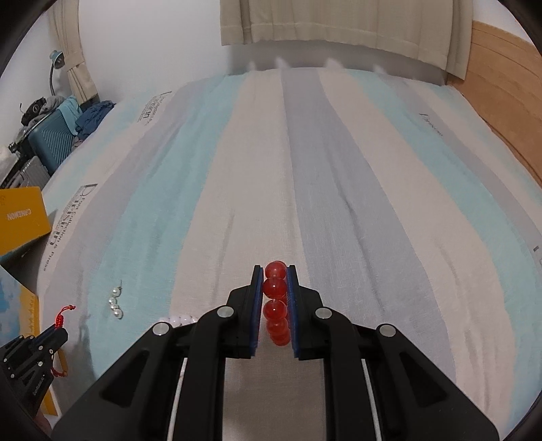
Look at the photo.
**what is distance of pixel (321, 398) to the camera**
12.8 centimeters

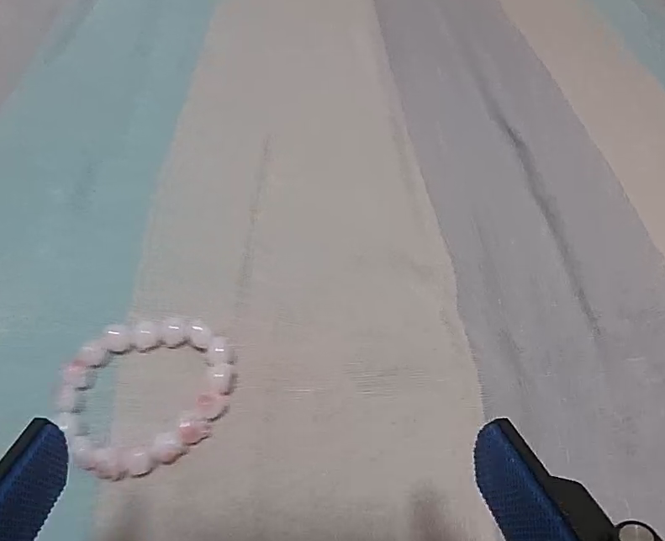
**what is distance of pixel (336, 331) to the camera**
21.9 centimeters

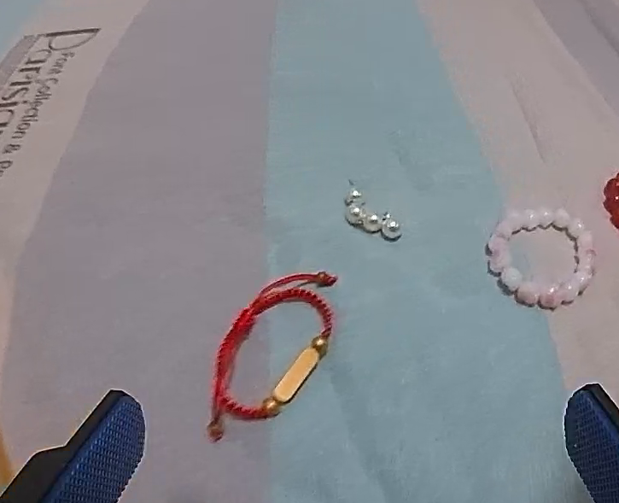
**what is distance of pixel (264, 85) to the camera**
39.0 centimeters

